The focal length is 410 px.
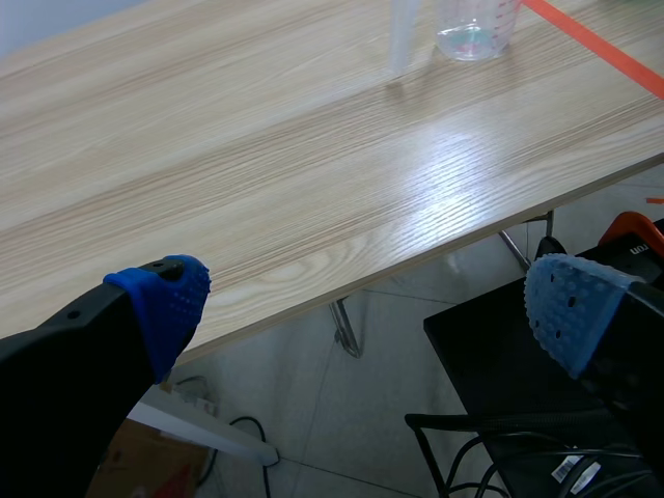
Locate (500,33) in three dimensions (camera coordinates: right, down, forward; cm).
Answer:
(15.9, -21.4, 38.6)

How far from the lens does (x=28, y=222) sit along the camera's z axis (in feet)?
1.310

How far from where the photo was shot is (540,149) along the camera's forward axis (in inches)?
13.24

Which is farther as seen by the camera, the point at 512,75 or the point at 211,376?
the point at 211,376

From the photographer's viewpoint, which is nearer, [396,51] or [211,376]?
[396,51]

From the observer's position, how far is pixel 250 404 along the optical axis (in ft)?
3.303

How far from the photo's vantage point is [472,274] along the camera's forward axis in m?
1.075

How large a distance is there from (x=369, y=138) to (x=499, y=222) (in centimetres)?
14.3

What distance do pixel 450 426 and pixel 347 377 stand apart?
0.556 m

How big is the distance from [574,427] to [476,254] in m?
0.744

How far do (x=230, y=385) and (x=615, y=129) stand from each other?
0.970 meters

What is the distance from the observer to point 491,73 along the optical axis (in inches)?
15.54

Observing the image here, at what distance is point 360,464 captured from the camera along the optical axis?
0.892 m

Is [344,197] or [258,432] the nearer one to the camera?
[344,197]

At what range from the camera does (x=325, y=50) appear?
18.35 inches

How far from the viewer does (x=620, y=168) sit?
0.314 meters

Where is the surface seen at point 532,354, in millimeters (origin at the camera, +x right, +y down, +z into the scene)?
(233, 115, 477)

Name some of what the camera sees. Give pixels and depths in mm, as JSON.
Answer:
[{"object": "table", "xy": [260, 176], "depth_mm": 377}]
